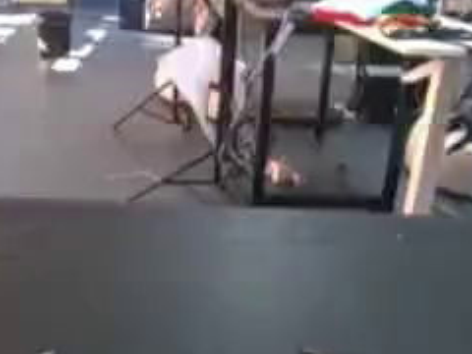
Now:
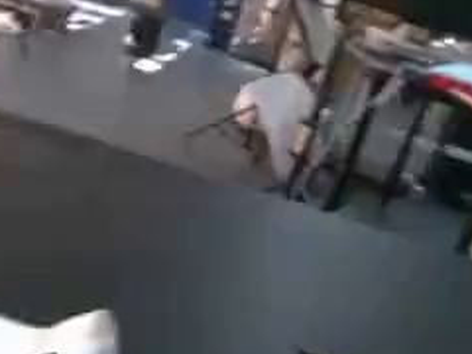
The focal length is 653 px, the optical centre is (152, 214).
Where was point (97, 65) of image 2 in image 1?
[15, 78]
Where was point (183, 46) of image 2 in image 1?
[98, 35]
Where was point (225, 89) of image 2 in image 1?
[144, 68]
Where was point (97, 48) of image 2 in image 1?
[12, 60]
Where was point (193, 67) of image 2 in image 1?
[111, 54]
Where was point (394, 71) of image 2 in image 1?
[282, 16]
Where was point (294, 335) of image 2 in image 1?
[97, 353]
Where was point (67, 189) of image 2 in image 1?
out of view
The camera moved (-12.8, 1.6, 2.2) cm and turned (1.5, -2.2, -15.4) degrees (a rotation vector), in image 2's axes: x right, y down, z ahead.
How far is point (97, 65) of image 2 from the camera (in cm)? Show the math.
Match in image 1: (15, 78)
Lens distortion: small
Without the rotation = (15, 78) rotated by (-1.5, 2.2, 15.4) degrees = (80, 69)
Shift in x = 80 - 97 = -17 px
Pixels from centre = 80 - 152 = -72 px
Depth = (focal length * move right - pixels from centre * move ahead) / shift = (653 * (-12.8) - (-72) * 2.2) / (-17) = (-8358.4 - (-158.4)) / (-17) = -8200 / (-17) = 482.4 cm
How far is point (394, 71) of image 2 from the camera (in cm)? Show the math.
Match in image 1: (282, 16)
Lens distortion: small
Without the rotation = (282, 16) rotated by (-1.5, 2.2, 15.4) degrees = (353, 77)
Shift in x = 353 - 394 = -41 px
Pixels from centre = 353 - 152 = 201 px
Depth = (focal length * move right - pixels from centre * move ahead) / shift = (653 * (-12.8) - 201 * 2.2) / (-41) = (-8358.4 - 442.2) / (-41) = -8800.6 / (-41) = 214.6 cm
